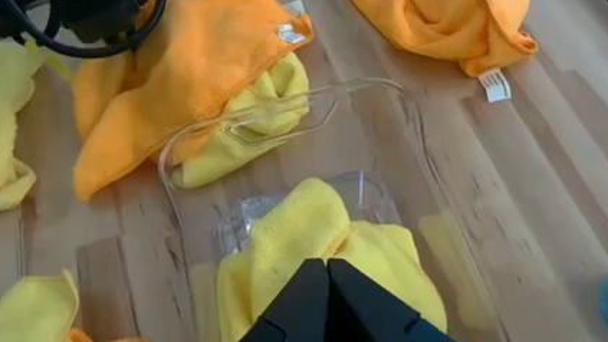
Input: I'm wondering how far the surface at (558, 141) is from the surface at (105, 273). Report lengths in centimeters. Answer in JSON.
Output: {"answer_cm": 39.5}
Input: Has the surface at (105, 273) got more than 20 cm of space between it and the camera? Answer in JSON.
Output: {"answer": true}
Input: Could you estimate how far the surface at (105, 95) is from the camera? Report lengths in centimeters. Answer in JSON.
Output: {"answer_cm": 42.8}
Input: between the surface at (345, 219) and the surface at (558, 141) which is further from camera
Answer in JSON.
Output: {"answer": "surface at (558, 141)"}
